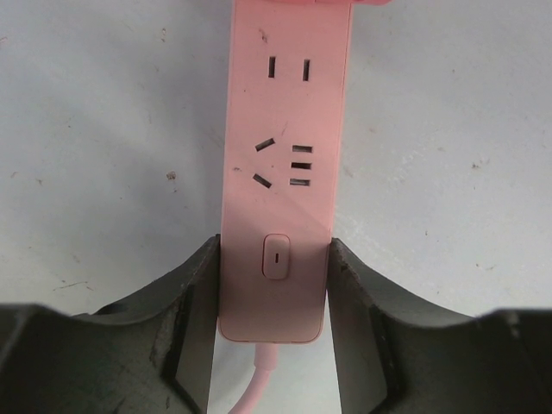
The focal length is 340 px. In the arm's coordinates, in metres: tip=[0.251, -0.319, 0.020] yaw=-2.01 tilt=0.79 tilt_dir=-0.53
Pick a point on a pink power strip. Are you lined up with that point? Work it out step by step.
Pink power strip: at (290, 47)
Spot straight below the gripper: (274, 249)
Error right in the image: about 0.006 m
Error up in the image: about 0.080 m
Image right, in the arm's axes = (cos(yaw), sin(yaw)) = (cos(-2.01), sin(-2.01)) = (-0.425, -0.905)
Image up, in the arm's axes = (-sin(yaw), cos(yaw)) = (0.905, -0.425)
Move = error right * image right + error up * image up = 0.006 * (-0.425, -0.905) + 0.080 * (0.905, -0.425) = (0.070, -0.039) m
Goal = tip + move = (0.251, -0.319) + (0.070, -0.039) = (0.321, -0.358) m
Length of the move = sqrt(0.070^2 + (-0.039)^2) = 0.080 m
Lined up (within 0.02 m)? 0.080 >= 0.02, so no
